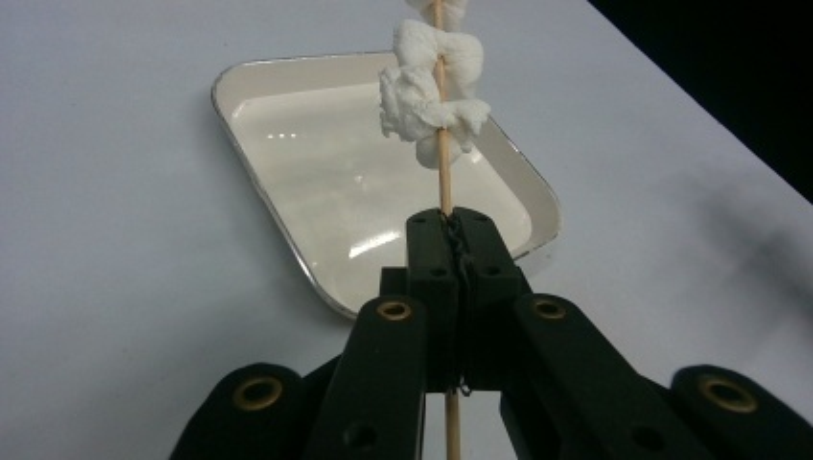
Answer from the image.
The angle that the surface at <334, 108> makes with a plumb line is 90 degrees.
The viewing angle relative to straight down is 40 degrees.
